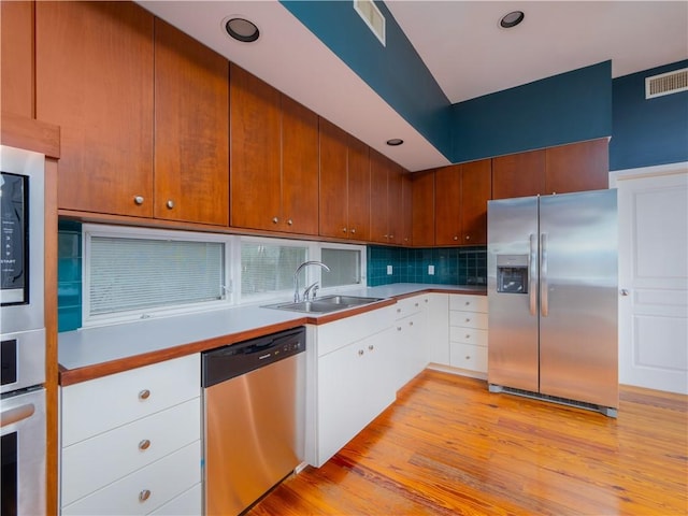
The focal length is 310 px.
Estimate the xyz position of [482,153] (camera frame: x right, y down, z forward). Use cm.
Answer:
(142, -108, 320)

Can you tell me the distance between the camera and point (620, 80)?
2949 millimetres

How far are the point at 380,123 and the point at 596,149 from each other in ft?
6.34

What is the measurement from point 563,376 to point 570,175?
1732 millimetres

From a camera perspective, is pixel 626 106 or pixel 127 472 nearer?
pixel 127 472

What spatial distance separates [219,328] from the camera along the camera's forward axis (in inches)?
55.5

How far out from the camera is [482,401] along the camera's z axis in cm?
262

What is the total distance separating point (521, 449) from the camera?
1.96m

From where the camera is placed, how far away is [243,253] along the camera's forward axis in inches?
83.0

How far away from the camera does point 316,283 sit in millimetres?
2473

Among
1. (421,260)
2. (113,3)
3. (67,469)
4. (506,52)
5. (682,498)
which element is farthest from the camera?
(421,260)

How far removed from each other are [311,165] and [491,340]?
7.20 ft

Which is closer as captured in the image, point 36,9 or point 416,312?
point 36,9

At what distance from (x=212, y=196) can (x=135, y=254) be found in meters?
0.53

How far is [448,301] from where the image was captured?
3164 millimetres

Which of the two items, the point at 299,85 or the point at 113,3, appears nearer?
the point at 113,3

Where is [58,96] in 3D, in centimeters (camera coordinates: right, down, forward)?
(-92, -52, 101)

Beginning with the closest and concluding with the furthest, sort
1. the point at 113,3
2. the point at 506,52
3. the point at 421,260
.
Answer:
the point at 113,3, the point at 506,52, the point at 421,260

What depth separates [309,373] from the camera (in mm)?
1699

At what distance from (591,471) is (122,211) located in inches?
106

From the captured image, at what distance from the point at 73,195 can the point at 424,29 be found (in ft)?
7.99

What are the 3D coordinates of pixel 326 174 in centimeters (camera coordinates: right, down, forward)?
(-13, -59, 222)

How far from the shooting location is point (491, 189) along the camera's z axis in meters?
3.17
